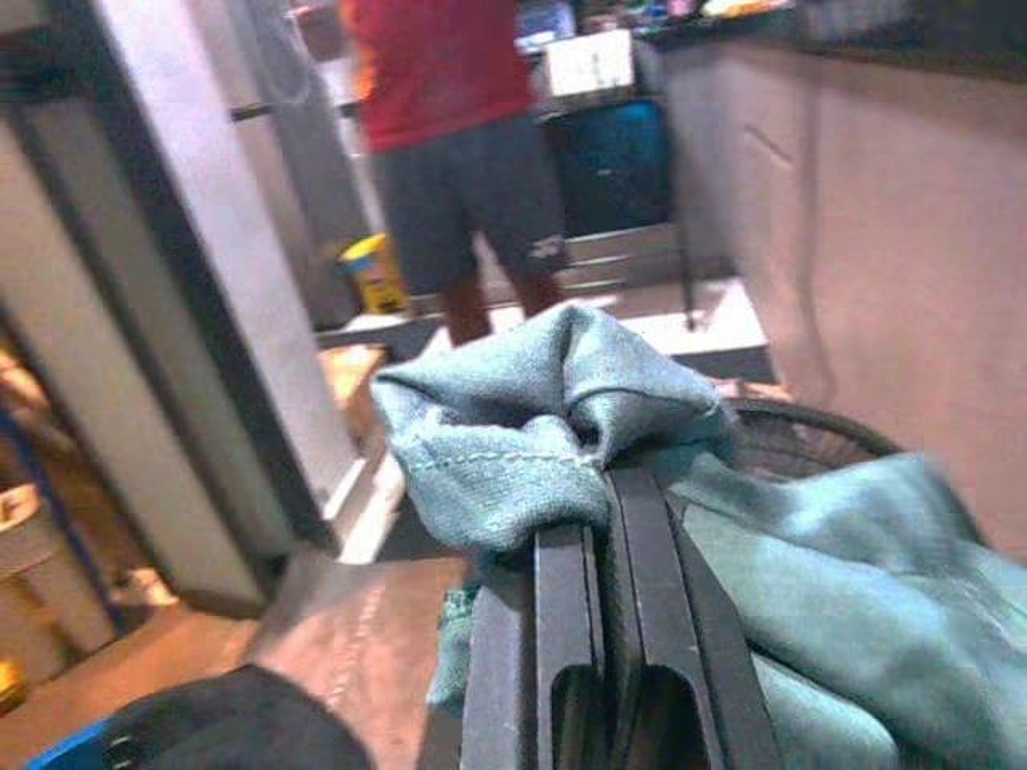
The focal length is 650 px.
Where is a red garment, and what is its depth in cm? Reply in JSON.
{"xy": [419, 40], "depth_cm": 105.0}
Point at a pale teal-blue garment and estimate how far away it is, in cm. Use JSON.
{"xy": [886, 626], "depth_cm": 9.3}
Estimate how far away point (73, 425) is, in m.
1.089
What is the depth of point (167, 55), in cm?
100.5
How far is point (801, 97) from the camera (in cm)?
99.3
